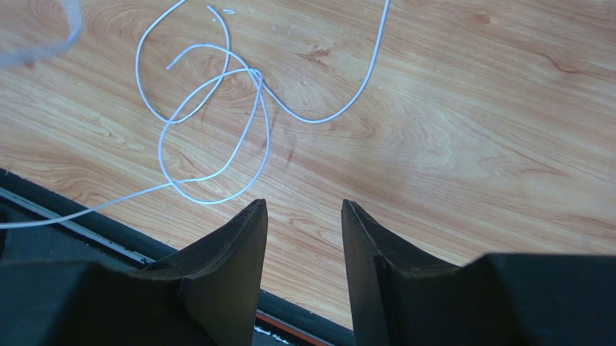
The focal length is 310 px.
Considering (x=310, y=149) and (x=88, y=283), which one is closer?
(x=88, y=283)

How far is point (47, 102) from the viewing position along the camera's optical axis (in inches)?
11.10

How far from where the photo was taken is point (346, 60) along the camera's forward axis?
0.22 meters

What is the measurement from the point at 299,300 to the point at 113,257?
0.624 feet

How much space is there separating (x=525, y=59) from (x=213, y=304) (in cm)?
23.5

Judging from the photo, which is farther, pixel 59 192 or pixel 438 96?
pixel 59 192

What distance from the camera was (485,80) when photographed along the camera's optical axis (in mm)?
207

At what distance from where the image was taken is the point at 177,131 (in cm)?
26.2

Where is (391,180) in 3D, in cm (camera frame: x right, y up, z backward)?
(6.7, -0.7, -23.5)

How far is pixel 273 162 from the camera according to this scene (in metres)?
0.25

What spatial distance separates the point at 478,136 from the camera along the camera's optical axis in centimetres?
21.6

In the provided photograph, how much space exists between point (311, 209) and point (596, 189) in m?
0.20

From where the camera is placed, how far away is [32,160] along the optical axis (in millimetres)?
300

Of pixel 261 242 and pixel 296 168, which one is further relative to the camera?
pixel 296 168

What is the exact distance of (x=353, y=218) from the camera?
114mm

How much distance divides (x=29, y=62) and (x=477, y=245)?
0.41 metres

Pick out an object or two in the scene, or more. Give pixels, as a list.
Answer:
- white cable (217, 108)

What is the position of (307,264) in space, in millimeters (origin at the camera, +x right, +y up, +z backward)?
(3, -79, -266)
